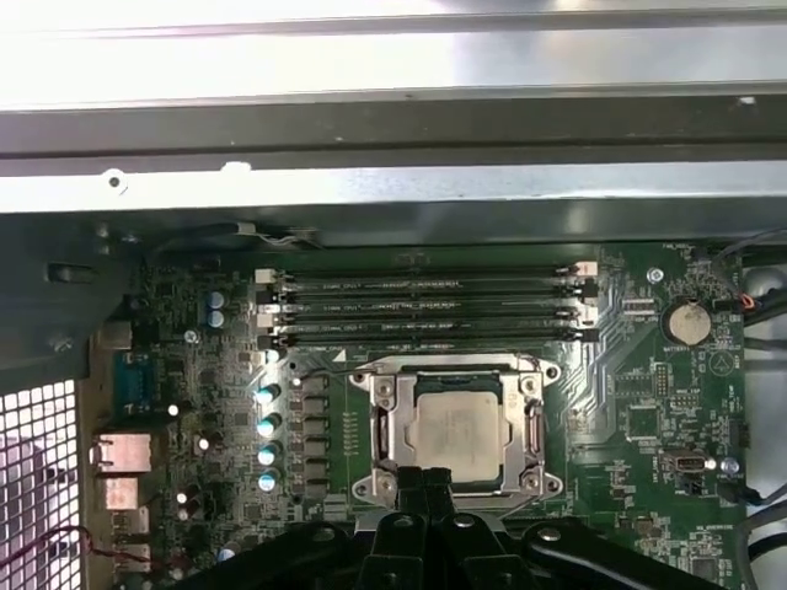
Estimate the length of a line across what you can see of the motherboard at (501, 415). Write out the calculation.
Real size ≈ 30.4 cm
Endpoints: (114, 414), (743, 416)
Size in pixels = sqrt((743 - 114)^2 + (416 - 414)^2) = 629 px
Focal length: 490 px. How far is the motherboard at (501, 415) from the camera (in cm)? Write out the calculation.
Distance = focal length * real size / size in pixels = 490 * 30.4 / 629 = 23.7 cm
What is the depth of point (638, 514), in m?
0.238
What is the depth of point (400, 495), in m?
0.135
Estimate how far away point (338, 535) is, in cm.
10.9
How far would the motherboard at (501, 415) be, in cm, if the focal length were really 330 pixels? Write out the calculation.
Distance = focal length * real size / size in pixels = 330 * 30.4 / 629 = 15.9 cm
